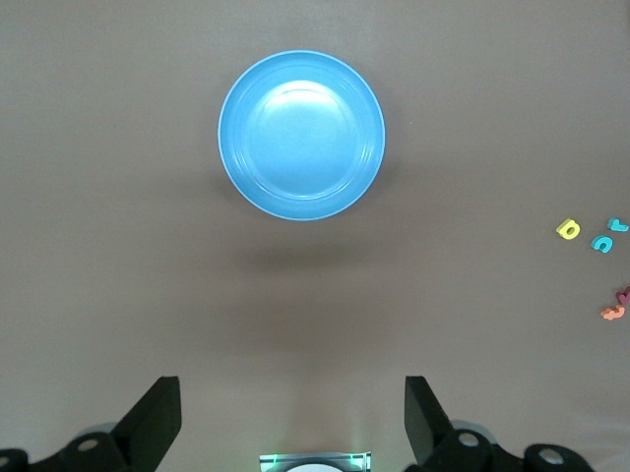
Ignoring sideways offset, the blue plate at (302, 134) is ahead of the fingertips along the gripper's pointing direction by 32 cm.
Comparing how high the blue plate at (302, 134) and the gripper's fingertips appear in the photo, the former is higher.
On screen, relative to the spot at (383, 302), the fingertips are lower.
